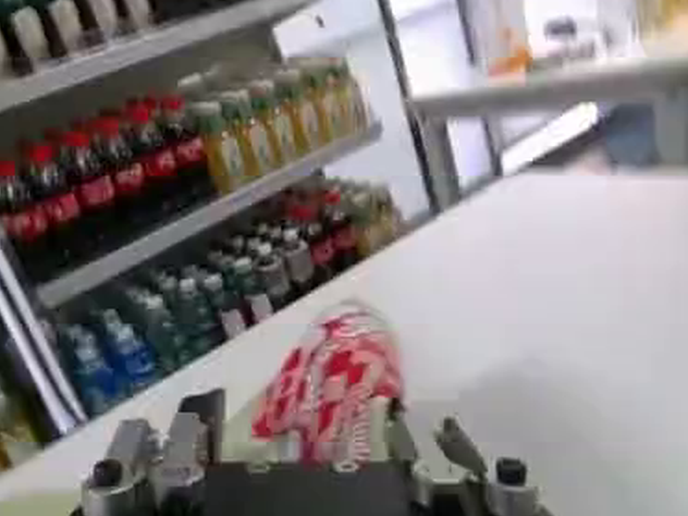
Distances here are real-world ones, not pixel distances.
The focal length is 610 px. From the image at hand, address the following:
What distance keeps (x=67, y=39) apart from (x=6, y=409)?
69.5 centimetres

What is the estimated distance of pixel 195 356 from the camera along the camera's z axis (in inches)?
49.77

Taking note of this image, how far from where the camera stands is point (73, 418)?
1031 millimetres

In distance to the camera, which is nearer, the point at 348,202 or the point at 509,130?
the point at 348,202

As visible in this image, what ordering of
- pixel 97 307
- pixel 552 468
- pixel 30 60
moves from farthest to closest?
1. pixel 97 307
2. pixel 30 60
3. pixel 552 468

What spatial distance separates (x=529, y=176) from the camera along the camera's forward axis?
2.370 feet

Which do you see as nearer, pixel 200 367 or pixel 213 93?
pixel 200 367

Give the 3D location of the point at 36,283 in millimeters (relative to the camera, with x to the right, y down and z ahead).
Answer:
(-560, 47, 1041)

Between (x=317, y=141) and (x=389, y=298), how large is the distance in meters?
0.949

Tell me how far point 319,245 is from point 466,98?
1.465 feet

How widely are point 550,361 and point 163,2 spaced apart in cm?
112.2

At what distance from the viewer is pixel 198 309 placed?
1.238 meters

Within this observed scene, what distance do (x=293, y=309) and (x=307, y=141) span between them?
0.907 m

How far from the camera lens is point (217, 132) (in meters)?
1.259

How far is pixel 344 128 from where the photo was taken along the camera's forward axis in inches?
57.67

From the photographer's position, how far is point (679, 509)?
10.92 inches

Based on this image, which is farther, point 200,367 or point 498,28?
point 498,28

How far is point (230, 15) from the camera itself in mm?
1252

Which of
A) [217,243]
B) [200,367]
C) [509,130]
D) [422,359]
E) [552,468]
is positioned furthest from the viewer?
[509,130]

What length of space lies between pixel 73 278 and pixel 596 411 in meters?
0.965

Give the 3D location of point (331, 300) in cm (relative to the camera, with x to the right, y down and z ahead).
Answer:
(-1.3, 3.8, 55.2)

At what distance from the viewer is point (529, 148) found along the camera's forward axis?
2.946 meters

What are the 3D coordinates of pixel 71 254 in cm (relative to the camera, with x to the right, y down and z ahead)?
(-52.5, -0.7, 111.2)
